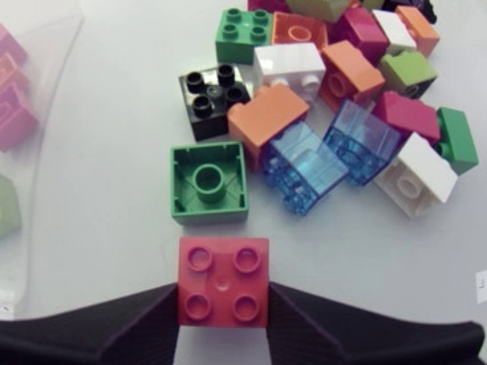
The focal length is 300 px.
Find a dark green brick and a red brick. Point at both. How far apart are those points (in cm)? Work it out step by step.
Dark green brick: pixel (208, 182), depth ~ 13.4 cm
Red brick: pixel (223, 280), depth ~ 10.6 cm
Gap in the image plane ~ 3.8 cm
Depth gap = 13.4 - 10.6 = 2.8 cm
Distance = sqrt(gap in the image plane**2 + depth gap**2) = sqrt(3.8**2 + 2.8**2) = 4.7 cm
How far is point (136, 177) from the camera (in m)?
0.15
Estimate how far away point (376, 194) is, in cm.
14.2
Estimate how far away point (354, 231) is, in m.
0.14
